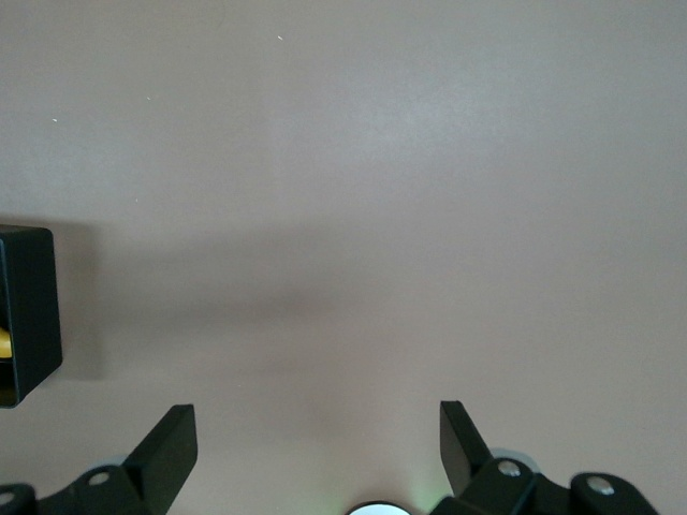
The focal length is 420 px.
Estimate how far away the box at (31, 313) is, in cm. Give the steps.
True span ~ 22.8 cm
Edge pixels: (31, 227), (31, 391)
Apparent span = 391 - 227 = 164 px
Depth = focal length * true span / apparent span = 420 * 22.8 / 164 = 58.4 cm
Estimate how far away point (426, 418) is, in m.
0.67
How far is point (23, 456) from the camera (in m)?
0.70
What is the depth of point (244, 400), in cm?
66.9
